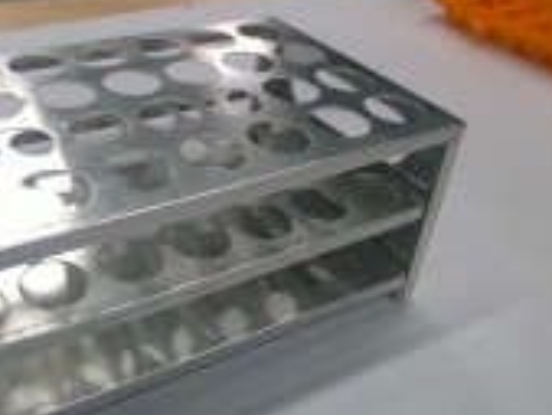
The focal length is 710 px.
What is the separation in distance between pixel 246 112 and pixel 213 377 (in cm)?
8.3

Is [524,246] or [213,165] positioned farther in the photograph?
[524,246]

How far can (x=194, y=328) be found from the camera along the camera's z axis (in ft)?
0.71

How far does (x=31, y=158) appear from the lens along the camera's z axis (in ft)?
0.58

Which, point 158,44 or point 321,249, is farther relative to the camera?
point 158,44

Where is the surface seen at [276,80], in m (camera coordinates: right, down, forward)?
(0.000, -0.043, 0.240)

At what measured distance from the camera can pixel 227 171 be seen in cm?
19.0

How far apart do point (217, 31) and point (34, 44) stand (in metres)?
0.19

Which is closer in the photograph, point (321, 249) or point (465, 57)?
point (321, 249)

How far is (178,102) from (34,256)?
0.253 ft

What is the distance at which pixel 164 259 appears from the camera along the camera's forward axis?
0.20 meters

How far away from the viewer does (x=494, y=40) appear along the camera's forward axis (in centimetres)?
51.3

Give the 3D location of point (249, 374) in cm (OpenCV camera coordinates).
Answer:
(-0.9, 5.2, 23.2)

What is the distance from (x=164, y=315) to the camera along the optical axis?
21.5 cm

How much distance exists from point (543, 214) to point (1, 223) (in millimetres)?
259

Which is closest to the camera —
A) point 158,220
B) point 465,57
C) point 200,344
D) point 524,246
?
point 158,220

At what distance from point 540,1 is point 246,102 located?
31.8 cm

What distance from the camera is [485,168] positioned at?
0.37 metres

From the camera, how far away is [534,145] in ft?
1.30

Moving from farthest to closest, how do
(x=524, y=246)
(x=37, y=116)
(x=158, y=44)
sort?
(x=524, y=246) → (x=158, y=44) → (x=37, y=116)

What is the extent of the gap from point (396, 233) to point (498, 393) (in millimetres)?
60

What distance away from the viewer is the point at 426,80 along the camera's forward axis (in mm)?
447

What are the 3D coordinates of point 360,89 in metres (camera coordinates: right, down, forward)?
(0.028, -0.040, 0.244)
